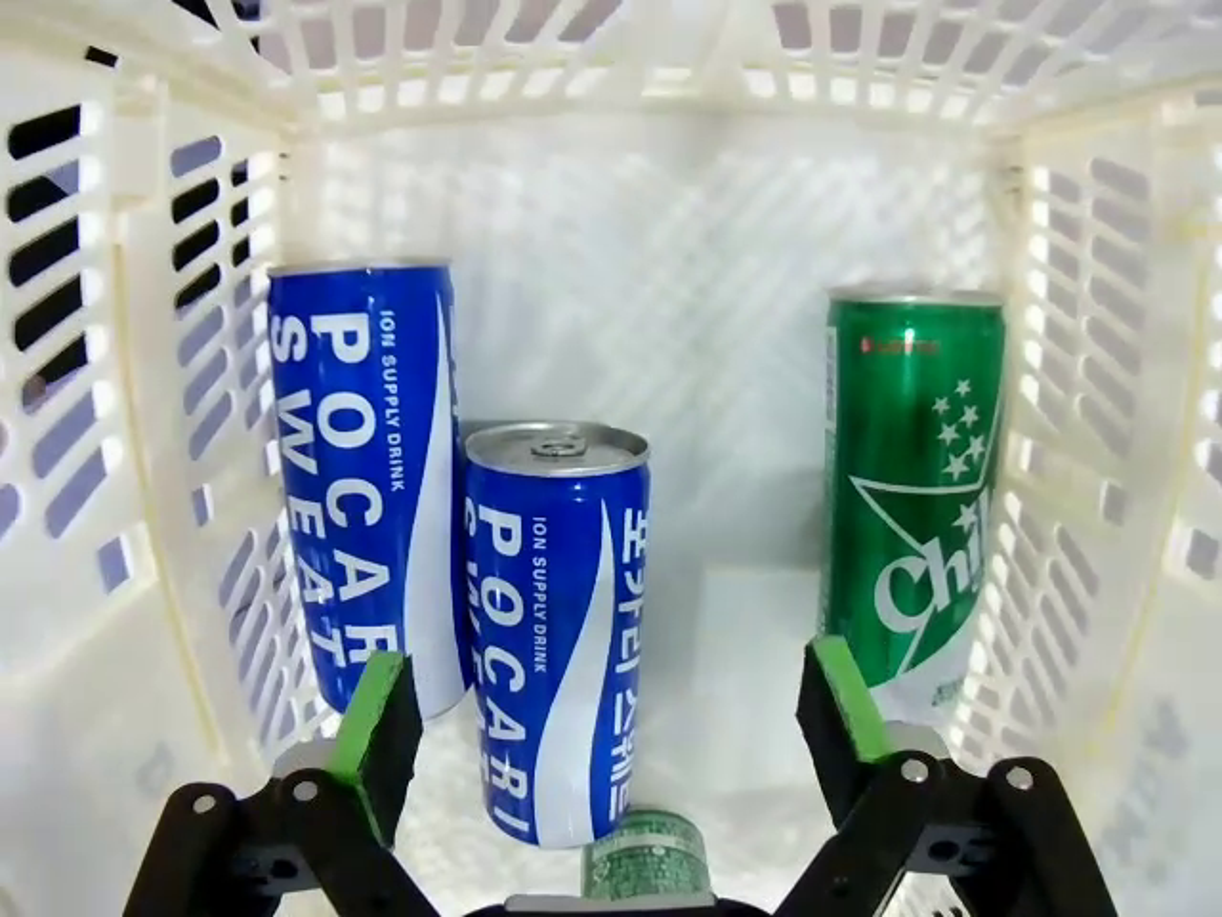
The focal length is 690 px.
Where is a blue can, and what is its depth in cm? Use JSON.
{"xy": [558, 491], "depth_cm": 16.5}
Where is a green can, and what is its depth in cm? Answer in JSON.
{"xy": [913, 354], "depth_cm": 15.7}
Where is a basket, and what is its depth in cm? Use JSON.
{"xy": [646, 180], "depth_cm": 19.2}
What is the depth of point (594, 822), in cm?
20.0
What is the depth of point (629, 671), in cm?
19.0
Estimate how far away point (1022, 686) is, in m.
0.19
